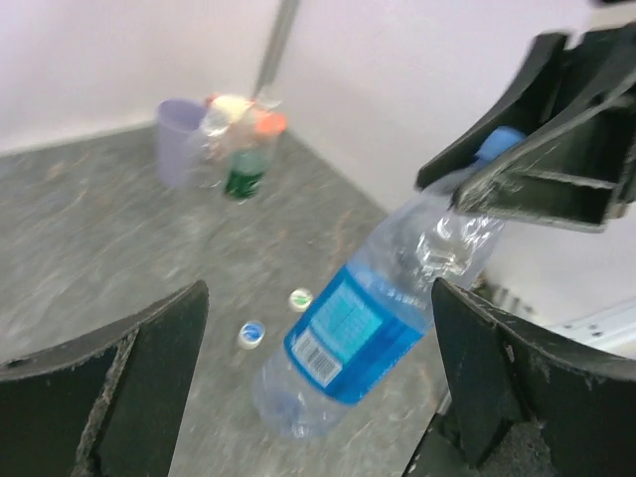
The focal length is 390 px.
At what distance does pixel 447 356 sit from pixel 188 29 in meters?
0.772

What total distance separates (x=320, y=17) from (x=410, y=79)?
242 millimetres

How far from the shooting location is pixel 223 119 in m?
0.485

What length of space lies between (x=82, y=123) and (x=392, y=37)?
23.25 inches

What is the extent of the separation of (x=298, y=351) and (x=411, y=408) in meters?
0.388

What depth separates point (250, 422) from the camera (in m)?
0.453

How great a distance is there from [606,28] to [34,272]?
591 mm

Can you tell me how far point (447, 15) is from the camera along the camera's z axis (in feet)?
2.251

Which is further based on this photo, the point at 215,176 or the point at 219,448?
the point at 215,176

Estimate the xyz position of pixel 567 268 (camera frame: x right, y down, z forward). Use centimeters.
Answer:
(47.2, 5.6, 74.6)

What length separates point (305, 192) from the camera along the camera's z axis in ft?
2.606

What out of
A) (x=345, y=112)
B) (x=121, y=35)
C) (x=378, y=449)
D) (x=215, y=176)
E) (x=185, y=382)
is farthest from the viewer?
(x=345, y=112)

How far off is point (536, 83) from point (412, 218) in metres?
0.111

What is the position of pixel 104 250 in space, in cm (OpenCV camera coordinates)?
(-29.9, 1.5, 52.7)

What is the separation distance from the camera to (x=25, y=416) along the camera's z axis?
57mm

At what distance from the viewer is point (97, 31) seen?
1.922ft

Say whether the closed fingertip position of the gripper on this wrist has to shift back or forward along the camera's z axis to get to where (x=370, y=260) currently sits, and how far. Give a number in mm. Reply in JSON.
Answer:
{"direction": "forward", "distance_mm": 72}

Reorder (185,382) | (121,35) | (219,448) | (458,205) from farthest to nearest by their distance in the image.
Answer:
(121,35), (219,448), (458,205), (185,382)

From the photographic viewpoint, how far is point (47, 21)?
0.527 m

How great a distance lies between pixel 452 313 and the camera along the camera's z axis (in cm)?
12.6

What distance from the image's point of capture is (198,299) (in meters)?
0.138

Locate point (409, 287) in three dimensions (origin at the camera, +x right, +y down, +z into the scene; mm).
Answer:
(46, 26, 209)

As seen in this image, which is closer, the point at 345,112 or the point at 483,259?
the point at 483,259

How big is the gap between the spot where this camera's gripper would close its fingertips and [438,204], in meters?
0.096

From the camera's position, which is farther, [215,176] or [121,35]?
[121,35]

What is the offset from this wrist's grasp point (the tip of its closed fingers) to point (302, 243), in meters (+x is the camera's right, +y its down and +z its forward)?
(-0.036, -0.011, 0.539)

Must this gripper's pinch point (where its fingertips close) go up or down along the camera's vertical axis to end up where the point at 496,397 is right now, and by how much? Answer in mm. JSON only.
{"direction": "down", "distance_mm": 20}
